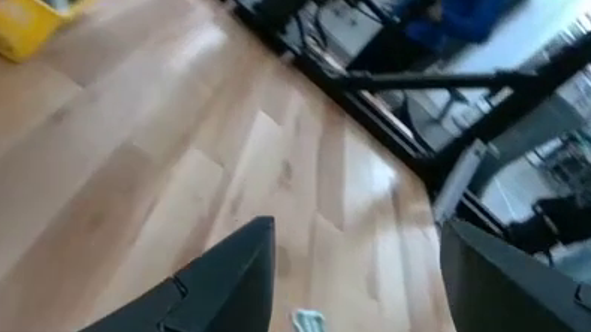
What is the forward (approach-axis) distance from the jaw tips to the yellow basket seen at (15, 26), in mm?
~217mm
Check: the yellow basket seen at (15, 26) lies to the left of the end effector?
yes
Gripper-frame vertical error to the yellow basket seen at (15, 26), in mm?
up by 31mm
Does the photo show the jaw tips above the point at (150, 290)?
yes
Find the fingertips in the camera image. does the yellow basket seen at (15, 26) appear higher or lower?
higher
